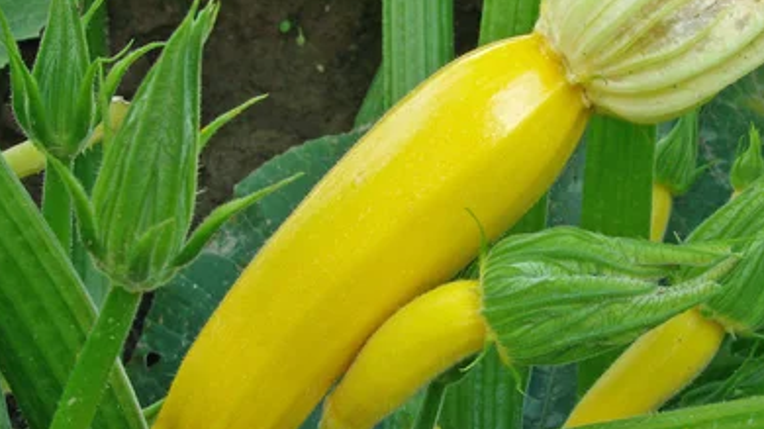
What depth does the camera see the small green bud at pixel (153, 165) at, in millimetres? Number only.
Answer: 572
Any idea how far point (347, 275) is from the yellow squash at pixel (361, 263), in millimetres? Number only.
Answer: 6
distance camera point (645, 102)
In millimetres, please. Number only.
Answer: 693
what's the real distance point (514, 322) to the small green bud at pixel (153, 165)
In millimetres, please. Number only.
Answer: 115
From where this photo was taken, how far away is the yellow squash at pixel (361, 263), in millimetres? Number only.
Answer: 703
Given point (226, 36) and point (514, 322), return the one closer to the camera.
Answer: point (514, 322)
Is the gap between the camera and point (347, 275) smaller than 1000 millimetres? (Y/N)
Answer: Y.
